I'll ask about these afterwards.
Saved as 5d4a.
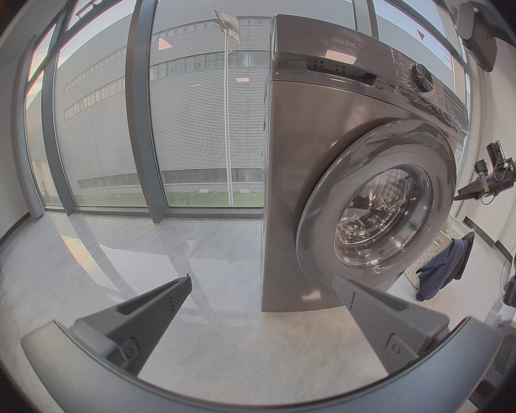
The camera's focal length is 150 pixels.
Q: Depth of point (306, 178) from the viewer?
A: 25.7 centimetres from the camera.
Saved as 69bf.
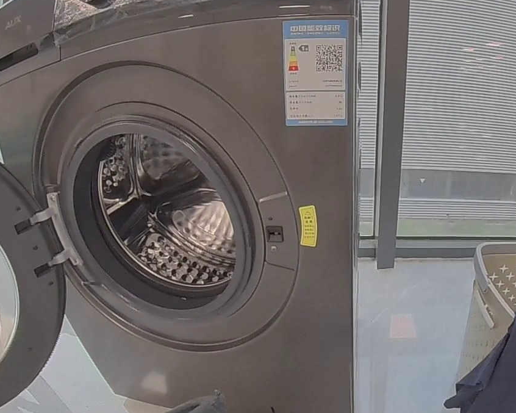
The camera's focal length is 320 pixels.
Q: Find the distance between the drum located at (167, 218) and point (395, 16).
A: I'd say 81.2 centimetres.
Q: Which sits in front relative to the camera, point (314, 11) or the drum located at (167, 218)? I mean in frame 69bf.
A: Point (314, 11) is in front.
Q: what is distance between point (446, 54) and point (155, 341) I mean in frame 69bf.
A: Around 115.5 centimetres.
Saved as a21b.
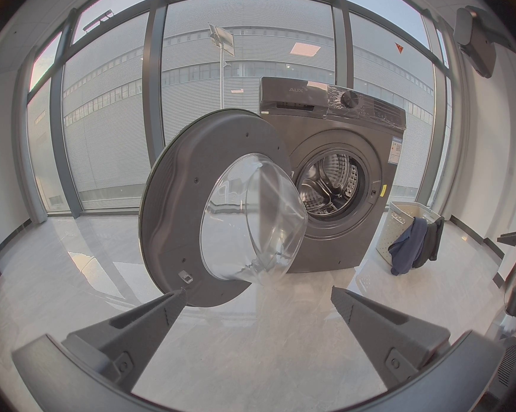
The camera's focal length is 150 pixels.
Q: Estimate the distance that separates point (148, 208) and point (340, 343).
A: Just about 73.8 centimetres.
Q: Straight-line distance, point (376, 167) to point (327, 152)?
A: About 24.0 centimetres apart.
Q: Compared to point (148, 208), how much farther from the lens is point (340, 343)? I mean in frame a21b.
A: 24.7 centimetres.
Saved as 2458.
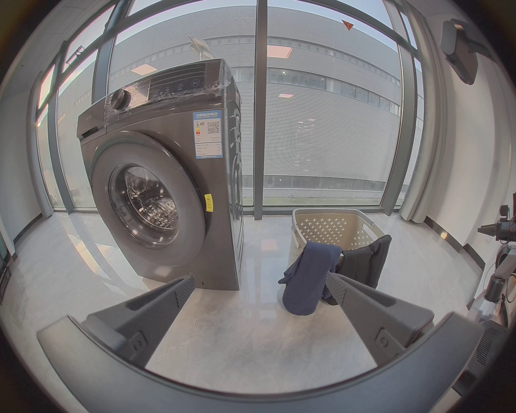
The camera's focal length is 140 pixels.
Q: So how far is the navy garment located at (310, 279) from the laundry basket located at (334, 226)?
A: 36.1 centimetres or so.
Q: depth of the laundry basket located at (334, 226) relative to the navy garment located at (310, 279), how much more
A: 25.2 centimetres.
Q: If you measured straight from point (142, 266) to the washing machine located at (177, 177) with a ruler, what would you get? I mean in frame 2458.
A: It's about 57.5 centimetres.
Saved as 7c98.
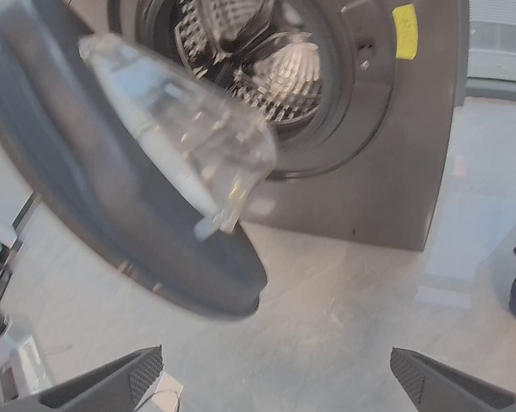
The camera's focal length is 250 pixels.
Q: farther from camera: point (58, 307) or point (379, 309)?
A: The more distant is point (58, 307).
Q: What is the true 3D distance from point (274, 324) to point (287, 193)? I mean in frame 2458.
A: Around 100.8 centimetres.
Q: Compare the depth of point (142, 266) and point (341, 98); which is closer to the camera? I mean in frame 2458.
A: Point (142, 266) is closer to the camera.
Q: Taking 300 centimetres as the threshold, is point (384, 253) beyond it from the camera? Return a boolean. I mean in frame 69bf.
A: False
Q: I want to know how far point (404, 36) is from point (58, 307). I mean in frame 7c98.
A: I get 162.9 centimetres.
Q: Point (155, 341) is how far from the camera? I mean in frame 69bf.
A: I'd say 57.0 centimetres.
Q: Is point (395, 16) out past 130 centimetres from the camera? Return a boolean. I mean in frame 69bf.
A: False
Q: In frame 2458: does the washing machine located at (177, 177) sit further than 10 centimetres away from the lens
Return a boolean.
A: True
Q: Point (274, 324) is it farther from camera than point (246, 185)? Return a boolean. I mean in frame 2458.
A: False
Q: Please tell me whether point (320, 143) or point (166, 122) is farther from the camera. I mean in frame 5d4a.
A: I'd go with point (166, 122).
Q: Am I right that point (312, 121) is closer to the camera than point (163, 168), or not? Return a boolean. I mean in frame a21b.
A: False
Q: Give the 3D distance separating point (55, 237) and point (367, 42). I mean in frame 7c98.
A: That's roughly 217.7 centimetres.
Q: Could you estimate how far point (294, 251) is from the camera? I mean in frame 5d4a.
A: 34.5 centimetres.
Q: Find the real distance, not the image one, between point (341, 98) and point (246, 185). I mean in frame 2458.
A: 110.2 centimetres or so.
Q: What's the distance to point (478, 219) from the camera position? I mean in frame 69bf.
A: Around 105.6 centimetres.
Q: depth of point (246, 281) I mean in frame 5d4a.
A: The depth is 67.7 centimetres.
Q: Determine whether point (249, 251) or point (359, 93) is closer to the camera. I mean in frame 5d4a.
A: It looks like point (359, 93) is nearer.
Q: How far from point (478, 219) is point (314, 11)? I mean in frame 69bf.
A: They're about 114.1 centimetres apart.
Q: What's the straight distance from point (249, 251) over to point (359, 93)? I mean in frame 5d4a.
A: Roughly 83.3 centimetres.
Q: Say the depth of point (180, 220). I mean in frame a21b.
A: Roughly 19.6 centimetres.
